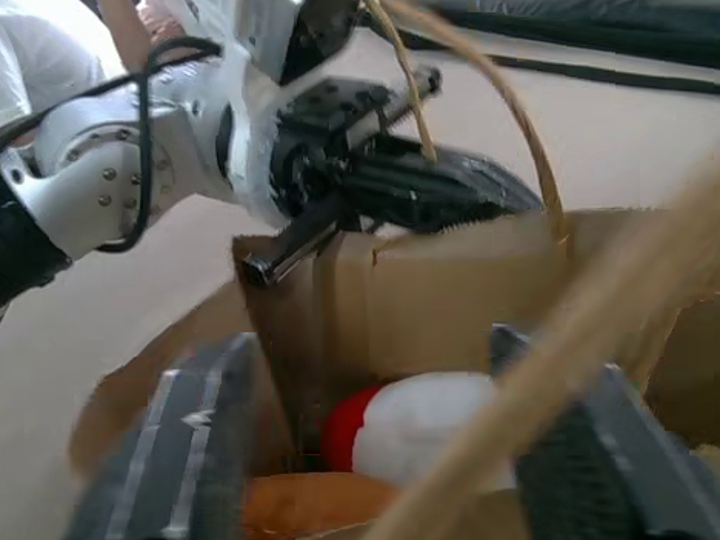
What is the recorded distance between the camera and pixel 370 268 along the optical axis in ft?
0.760

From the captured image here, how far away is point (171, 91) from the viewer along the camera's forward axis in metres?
0.282

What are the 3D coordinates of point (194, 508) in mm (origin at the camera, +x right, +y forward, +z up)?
(-17, 61, -25)

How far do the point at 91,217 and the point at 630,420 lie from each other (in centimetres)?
24.9

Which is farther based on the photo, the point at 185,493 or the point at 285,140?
the point at 285,140

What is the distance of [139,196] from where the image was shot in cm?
27.4

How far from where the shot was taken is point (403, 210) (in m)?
0.230

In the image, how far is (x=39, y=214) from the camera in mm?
253

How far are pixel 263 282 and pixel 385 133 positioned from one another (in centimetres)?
8.1

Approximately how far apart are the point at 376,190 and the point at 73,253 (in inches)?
5.67

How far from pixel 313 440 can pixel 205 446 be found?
205mm

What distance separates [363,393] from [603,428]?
0.184 m

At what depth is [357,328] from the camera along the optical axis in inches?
9.69

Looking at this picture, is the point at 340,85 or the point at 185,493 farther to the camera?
the point at 340,85

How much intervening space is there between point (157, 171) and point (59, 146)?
44 millimetres

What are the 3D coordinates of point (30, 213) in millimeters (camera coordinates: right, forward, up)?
(-142, 252, 25)

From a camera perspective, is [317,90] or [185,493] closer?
[185,493]

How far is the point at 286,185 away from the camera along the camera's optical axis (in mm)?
252

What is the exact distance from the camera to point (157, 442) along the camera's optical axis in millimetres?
68

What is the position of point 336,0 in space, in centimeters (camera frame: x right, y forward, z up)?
(-0.9, 22.2, 9.8)

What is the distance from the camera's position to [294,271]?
0.236 m
